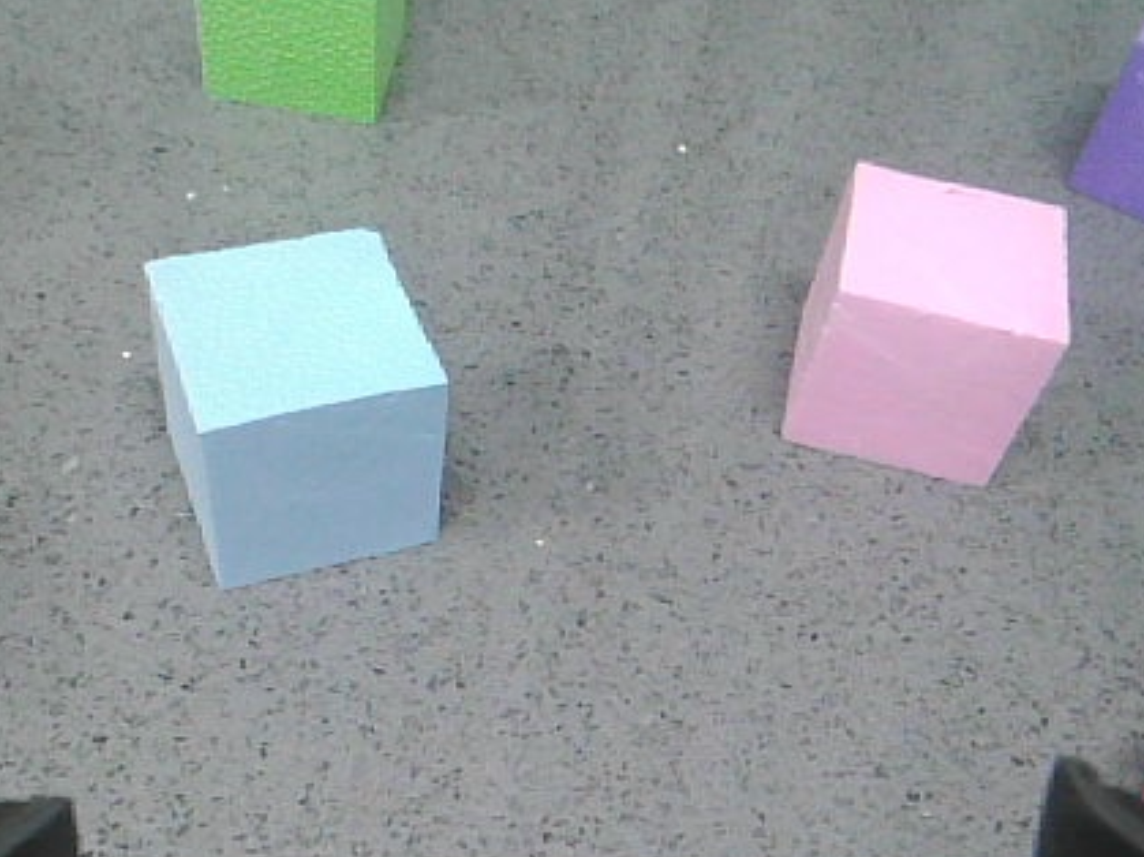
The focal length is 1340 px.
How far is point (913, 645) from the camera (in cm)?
36.0
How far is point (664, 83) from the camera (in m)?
0.509
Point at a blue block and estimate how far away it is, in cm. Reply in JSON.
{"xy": [307, 386], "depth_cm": 31.0}
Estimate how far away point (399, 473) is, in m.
0.335
